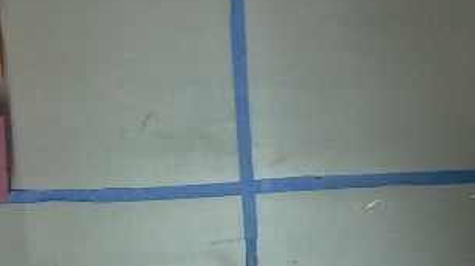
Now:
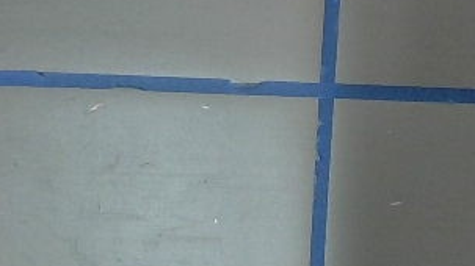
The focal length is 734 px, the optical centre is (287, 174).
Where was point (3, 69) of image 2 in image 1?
[282, 176]
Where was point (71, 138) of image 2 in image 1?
[347, 234]
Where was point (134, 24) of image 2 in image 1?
[406, 126]
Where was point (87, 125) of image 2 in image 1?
[362, 222]
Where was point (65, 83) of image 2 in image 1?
[341, 185]
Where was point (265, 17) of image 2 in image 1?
out of view
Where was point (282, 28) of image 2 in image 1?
out of view
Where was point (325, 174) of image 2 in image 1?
out of view
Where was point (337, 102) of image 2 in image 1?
out of view
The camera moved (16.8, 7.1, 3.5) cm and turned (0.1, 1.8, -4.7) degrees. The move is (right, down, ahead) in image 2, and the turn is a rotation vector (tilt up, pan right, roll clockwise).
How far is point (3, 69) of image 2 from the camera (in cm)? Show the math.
Match in image 1: (282, 176)
Lens distortion: small
With the camera's turn undone = (282, 176) rotated by (-0.1, -1.8, 4.7) degrees = (259, 176)
Disparity in x = 259 - 3 = 256 px
Pixels from centre = 259 - 287 = -28 px
Depth = (focal length * move right - pixels from centre * move ahead) / disparity = (734 * 16.8 - (-28) * 3.5) / 256 = (12331.2 - (-98)) / 256 = 12429.2 / 256 = 48.6 cm
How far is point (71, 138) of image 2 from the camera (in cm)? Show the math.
Match in image 1: (347, 234)
Lens distortion: small
With the camera's turn undone = (347, 234) rotated by (-0.1, -1.8, 4.7) degrees = (319, 239)
Disparity in x = 319 - 71 = 248 px
Pixels from centre = 319 - 287 = 32 px
Depth = (focal length * move right - pixels from centre * move ahead) / disparity = (734 * 16.8 - 32 * 3.5) / 248 = (12331.2 - 112) / 248 = 12219.2 / 248 = 49.3 cm
